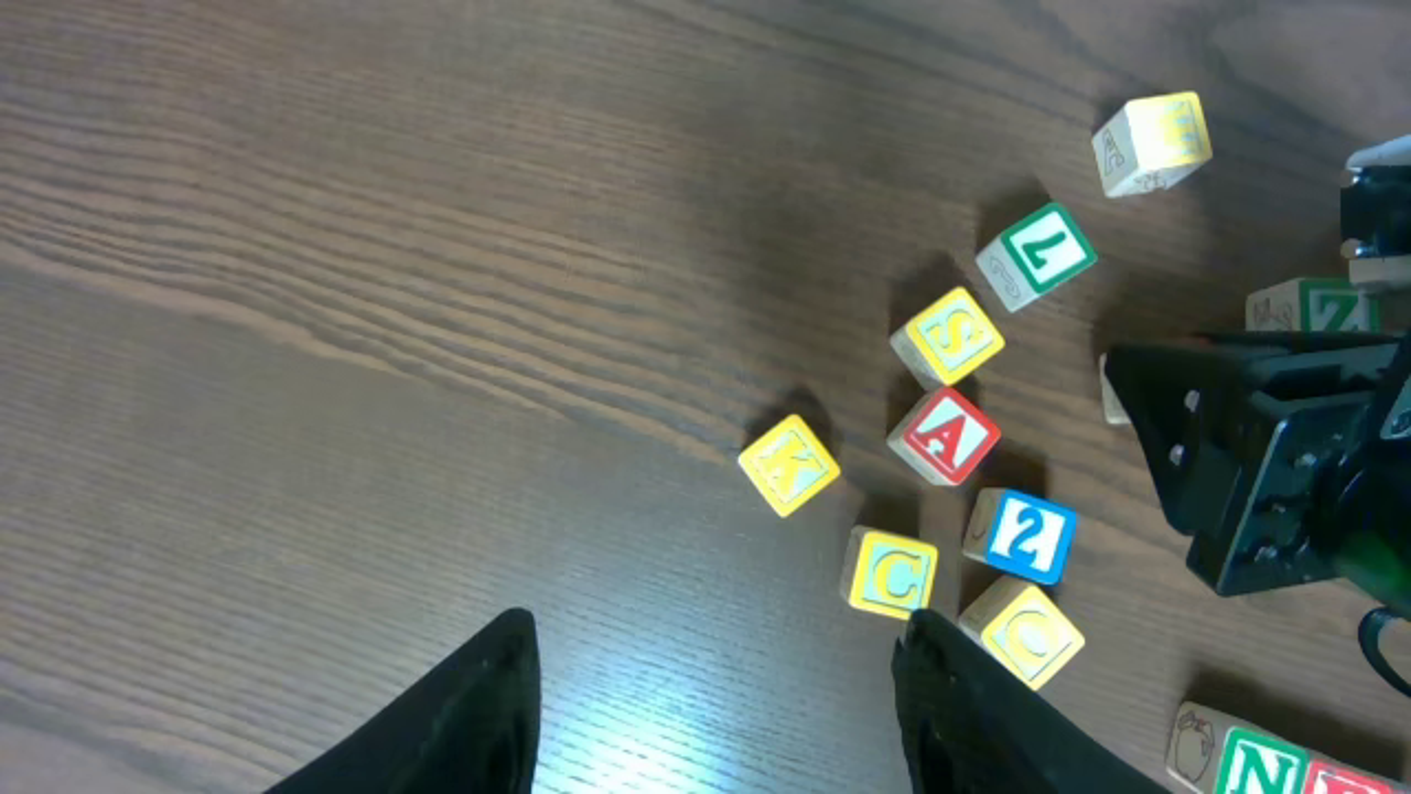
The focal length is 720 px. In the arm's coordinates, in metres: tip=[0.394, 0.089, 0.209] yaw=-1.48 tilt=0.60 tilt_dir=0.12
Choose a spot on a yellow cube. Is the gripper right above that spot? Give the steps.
Yellow cube: pixel (785, 462)
Going straight down, the gripper lands at: (717, 548)
Gap right in the picture ≈ 0.026 m
Gap up in the picture ≈ 0.035 m
Picture right, in the arm's axes = (cos(yaw), sin(yaw)) = (cos(-1.48), sin(-1.48)) = (0.091, -0.996)
Picture up, in the arm's axes = (-sin(yaw), cos(yaw)) = (0.996, 0.091)
Move = gap right * picture right + gap up * picture up = 0.026 * (0.091, -0.996) + 0.035 * (0.996, 0.091) = (0.037, -0.023) m
Goal = tip + move = (0.394, 0.089) + (0.037, -0.023) = (0.431, 0.066) m
Length of the move = sqrt(0.037^2 + (-0.023)^2) = 0.044 m
Lined up (within 0.02 m)? 0.044 >= 0.02, so no
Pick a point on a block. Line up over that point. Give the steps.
Block: pixel (942, 440)
Going straight down, the gripper lands at: (717, 548)
Gap right in the picture ≈ 0.087 m
Gap up in the picture ≈ 0.044 m
Picture right, in the arm's axes = (cos(yaw), sin(yaw)) = (cos(-1.48), sin(-1.48)) = (0.091, -0.996)
Picture up, in the arm's axes = (-sin(yaw), cos(yaw)) = (0.996, 0.091)
Move = gap right * picture right + gap up * picture up = 0.087 * (0.091, -0.996) + 0.044 * (0.996, 0.091) = (0.052, -0.083) m
Goal = tip + move = (0.394, 0.089) + (0.052, -0.083) = (0.446, 0.006) m
Length of the move = sqrt(0.052^2 + (-0.083)^2) = 0.098 m
Lined up to begin with (within 0.02 m)? 0.098 >= 0.02, so no
